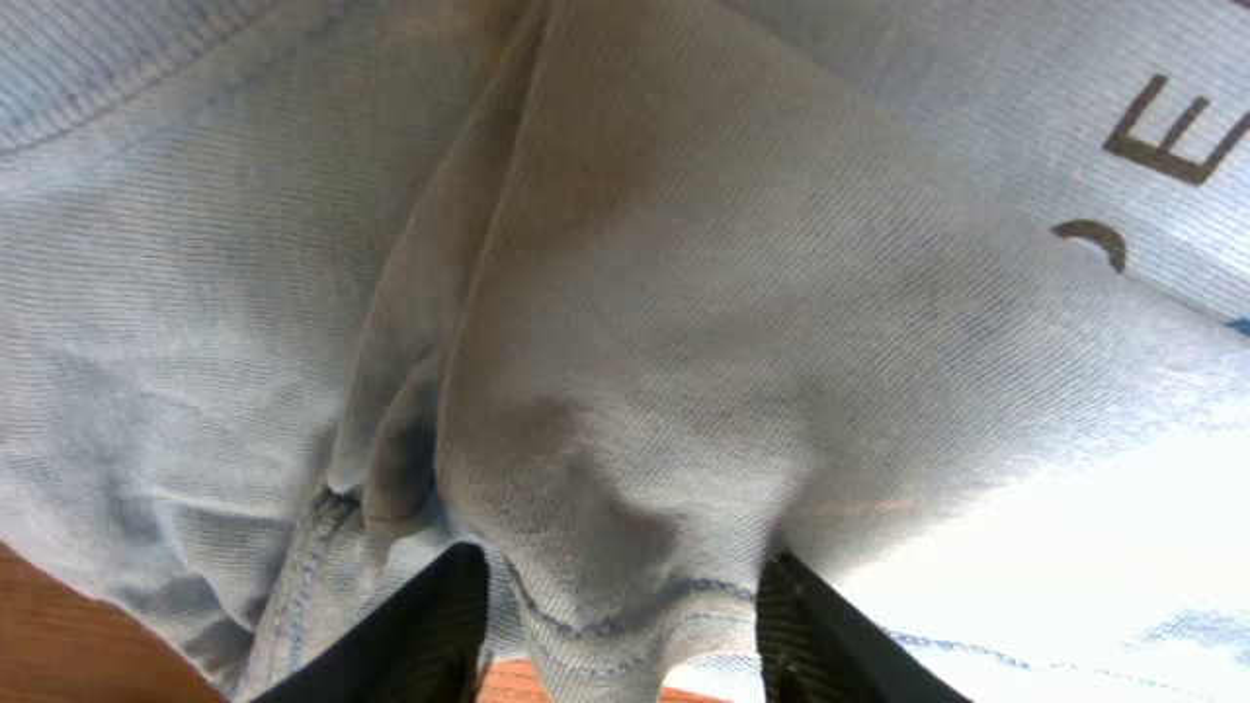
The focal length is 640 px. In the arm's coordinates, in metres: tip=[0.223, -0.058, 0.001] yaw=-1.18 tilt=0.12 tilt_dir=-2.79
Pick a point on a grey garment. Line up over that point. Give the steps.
Grey garment: pixel (571, 256)
Going straight down, the gripper lands at: (620, 577)
Gap right in the picture ≈ -0.006 m
Gap up in the picture ≈ 0.050 m
Picture right, in the arm's axes = (cos(yaw), sin(yaw)) = (cos(-1.18), sin(-1.18)) = (0.381, -0.925)
Picture up, in the arm's axes = (-sin(yaw), cos(yaw)) = (0.925, 0.381)
Move = gap right · picture right + gap up · picture up = -0.006 · (0.381, -0.925) + 0.050 · (0.925, 0.381) = (0.044, 0.025) m
Goal = tip + move = (0.223, -0.058) + (0.044, 0.025) = (0.267, -0.033) m
Distance to move = √(0.044² + 0.025²) = 0.051 m
Lined up already (within 0.02 m)? 0.051 ≥ 0.02, so no
